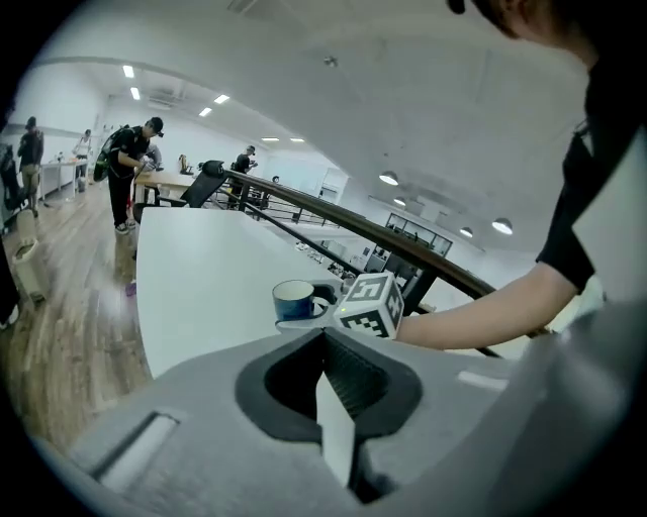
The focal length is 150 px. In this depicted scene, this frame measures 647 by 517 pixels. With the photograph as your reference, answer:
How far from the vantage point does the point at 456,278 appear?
442 mm

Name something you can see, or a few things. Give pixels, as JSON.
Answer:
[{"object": "cup", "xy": [294, 298]}]

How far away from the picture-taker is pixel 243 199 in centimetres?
116.8

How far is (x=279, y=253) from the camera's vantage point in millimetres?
610

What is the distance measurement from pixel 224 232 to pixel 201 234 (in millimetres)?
107

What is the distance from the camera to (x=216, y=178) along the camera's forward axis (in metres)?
1.22

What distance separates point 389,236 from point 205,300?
0.62 meters

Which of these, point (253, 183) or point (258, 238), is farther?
point (253, 183)

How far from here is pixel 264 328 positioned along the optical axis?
0.933 feet

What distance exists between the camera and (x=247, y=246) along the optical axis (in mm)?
563

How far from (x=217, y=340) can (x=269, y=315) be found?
0.12 metres

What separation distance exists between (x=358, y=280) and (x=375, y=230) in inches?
16.20

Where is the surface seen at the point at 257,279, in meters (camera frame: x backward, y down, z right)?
(-0.417, 0.070, -0.188)

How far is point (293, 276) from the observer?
0.50 meters

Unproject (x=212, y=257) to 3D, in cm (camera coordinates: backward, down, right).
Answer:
(-41.4, 1.0, -34.0)

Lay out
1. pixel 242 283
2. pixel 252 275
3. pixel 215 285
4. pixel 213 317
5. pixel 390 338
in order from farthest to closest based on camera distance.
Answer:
1. pixel 252 275
2. pixel 242 283
3. pixel 215 285
4. pixel 213 317
5. pixel 390 338

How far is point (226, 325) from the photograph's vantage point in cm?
25.2

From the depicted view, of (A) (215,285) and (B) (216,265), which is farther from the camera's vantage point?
(B) (216,265)
